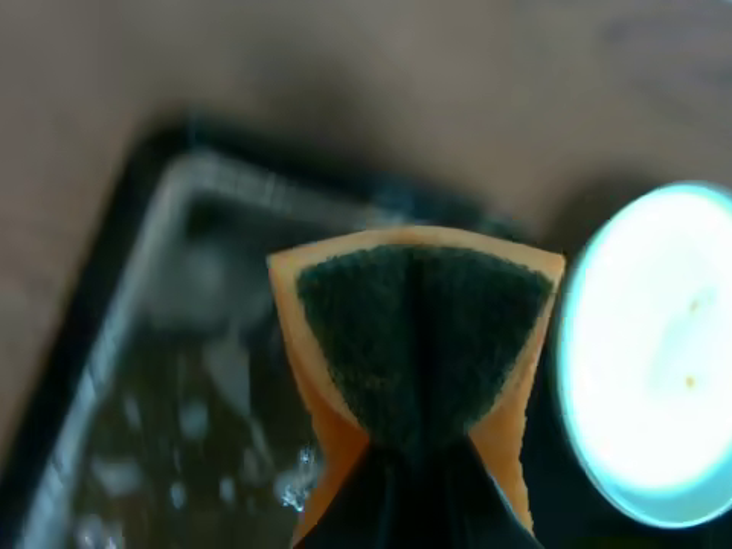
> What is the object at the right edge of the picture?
It is a round, shiny white dish with a few small specks on it.
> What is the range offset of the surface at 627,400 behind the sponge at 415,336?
Close to 0.173 metres.
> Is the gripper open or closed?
The gripper is closed on the thing it is holding.
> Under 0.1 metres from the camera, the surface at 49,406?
No.
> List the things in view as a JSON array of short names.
["sponge", "dark tray", "white dish", "gripper"]
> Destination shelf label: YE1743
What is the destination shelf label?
The destination shelf label is YE1743.
